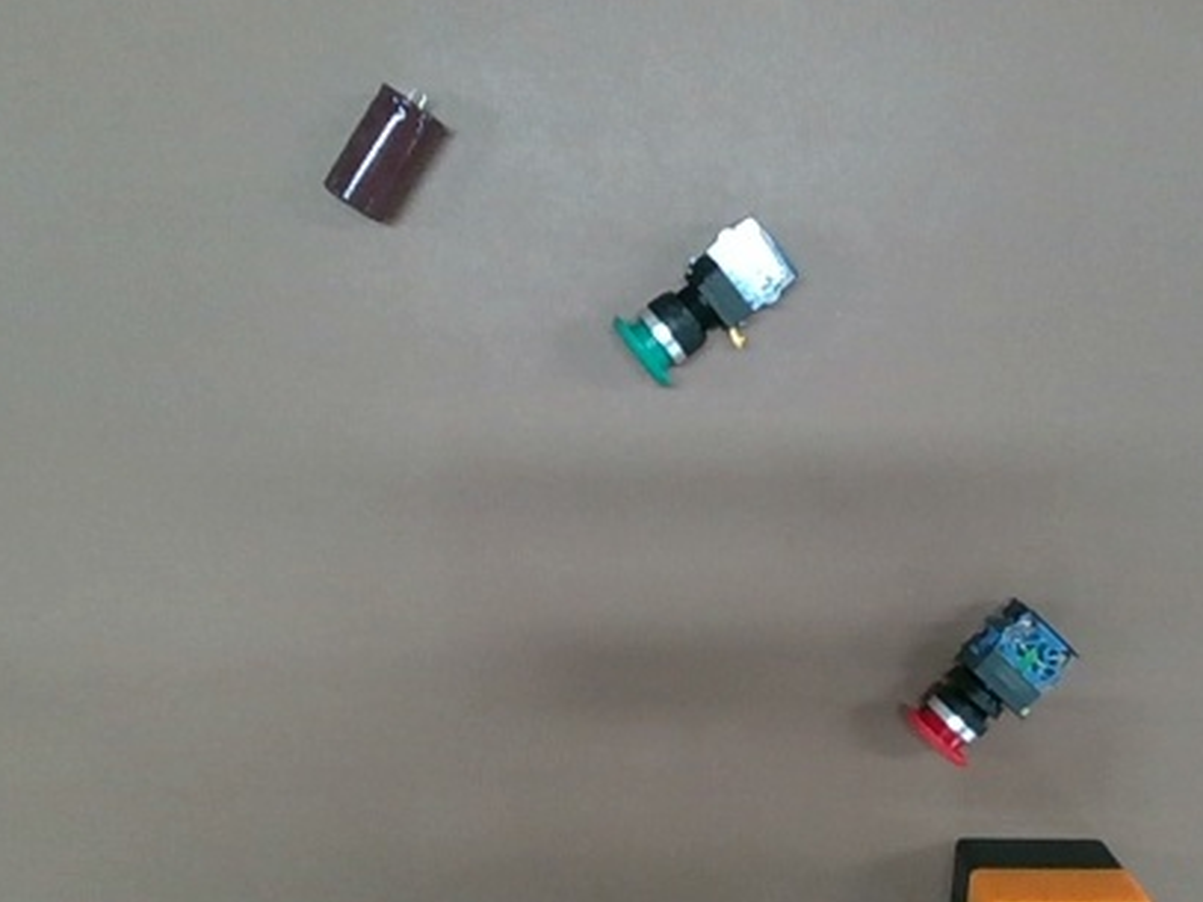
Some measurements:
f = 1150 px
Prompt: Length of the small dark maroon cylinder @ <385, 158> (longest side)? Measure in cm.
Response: 5.3 centimetres or so.

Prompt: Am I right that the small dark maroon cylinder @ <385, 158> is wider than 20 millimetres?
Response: yes

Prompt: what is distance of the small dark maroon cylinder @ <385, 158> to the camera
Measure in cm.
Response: Looks like 48.1 centimetres.

